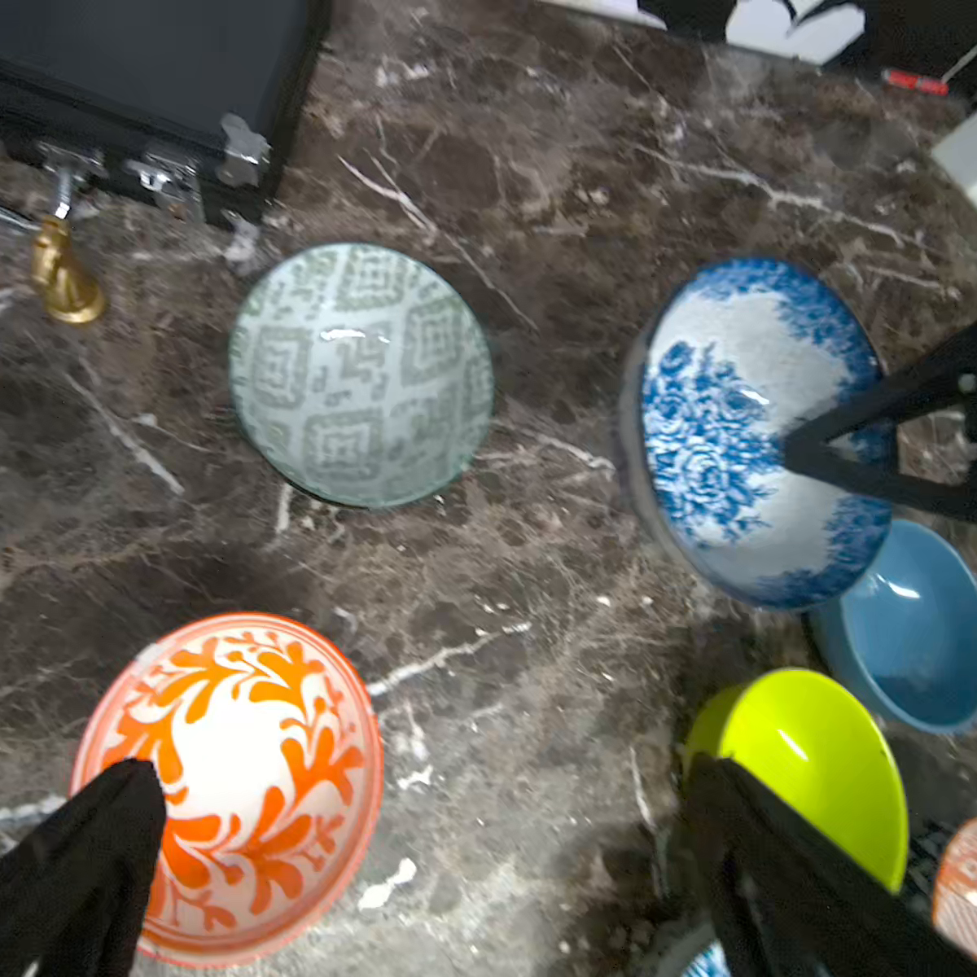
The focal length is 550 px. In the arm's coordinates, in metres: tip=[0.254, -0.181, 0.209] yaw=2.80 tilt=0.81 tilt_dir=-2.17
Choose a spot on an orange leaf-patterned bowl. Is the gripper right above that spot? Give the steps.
Orange leaf-patterned bowl: pixel (243, 703)
Spot straight below the gripper: (329, 708)
Error right in the picture: about -0.038 m
Error up in the picture: about 0.001 m
Picture right, in the arm's axes = (cos(yaw), sin(yaw)) = (cos(2.80), sin(2.80)) = (-0.942, 0.335)
Picture up, in the arm's axes = (-sin(yaw), cos(yaw)) = (-0.335, -0.942)
Move = error right * picture right + error up * picture up = -0.038 * (-0.942, 0.335) + 0.001 * (-0.335, -0.942) = (0.035, -0.014) m
New position = tip + move = (0.254, -0.181) + (0.035, -0.014) = (0.289, -0.195) m
Distance to move = sqrt(0.035^2 + (-0.014)^2) = 0.038 m
Lined up (within 0.02 m)? 0.038 >= 0.02, so no
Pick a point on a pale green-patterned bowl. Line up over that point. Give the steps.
Pale green-patterned bowl: pixel (363, 384)
Spot straight below the gripper: (329, 708)
Error right in the picture: about 0.010 m
Error up in the picture: about 0.151 m
Picture right, in the arm's axes = (cos(yaw), sin(yaw)) = (cos(2.80), sin(2.80)) = (-0.942, 0.335)
Picture up, in the arm's axes = (-sin(yaw), cos(yaw)) = (-0.335, -0.942)
Move = error right * picture right + error up * picture up = 0.010 * (-0.942, 0.335) + 0.151 * (-0.335, -0.942) = (-0.060, -0.139) m
New position = tip + move = (0.254, -0.181) + (-0.060, -0.139) = (0.194, -0.320) m
Distance to move = sqrt((-0.060)^2 + (-0.139)^2) = 0.151 m
Already lined up (within 0.02 m)? 0.151 >= 0.02, so no
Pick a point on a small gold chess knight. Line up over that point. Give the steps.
Small gold chess knight: pixel (70, 290)
Spot straight below the gripper: (329, 708)
Error right in the picture: about -0.137 m
Error up in the picture: about 0.185 m
Picture right, in the arm's axes = (cos(yaw), sin(yaw)) = (cos(2.80), sin(2.80)) = (-0.942, 0.335)
Picture up, in the arm's axes = (-sin(yaw), cos(yaw)) = (-0.335, -0.942)
Move = error right * picture right + error up * picture up = -0.137 * (-0.942, 0.335) + 0.185 * (-0.335, -0.942) = (0.067, -0.220) m
New position = tip + move = (0.254, -0.181) + (0.067, -0.220) = (0.321, -0.401) m
Distance to move = sqrt(0.067^2 + (-0.220)^2) = 0.230 m
Already lined up (within 0.02 m)? 0.230 >= 0.02, so no
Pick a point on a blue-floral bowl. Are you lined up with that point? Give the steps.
Blue-floral bowl: pixel (754, 351)
Spot straight below the gripper: (329, 708)
Error right in the picture: about 0.151 m
Error up in the picture: about 0.129 m
Picture right, in the arm's axes = (cos(yaw), sin(yaw)) = (cos(2.80), sin(2.80)) = (-0.942, 0.335)
Picture up, in the arm's axes = (-sin(yaw), cos(yaw)) = (-0.335, -0.942)
Move = error right * picture right + error up * picture up = 0.151 * (-0.942, 0.335) + 0.129 * (-0.335, -0.942) = (-0.185, -0.071) m
New position = tip + move = (0.254, -0.181) + (-0.185, -0.071) = (0.069, -0.252) m
Distance to move = sqrt((-0.185)^2 + (-0.071)^2) = 0.198 m
Lined up (within 0.02 m)? 0.198 >= 0.02, so no
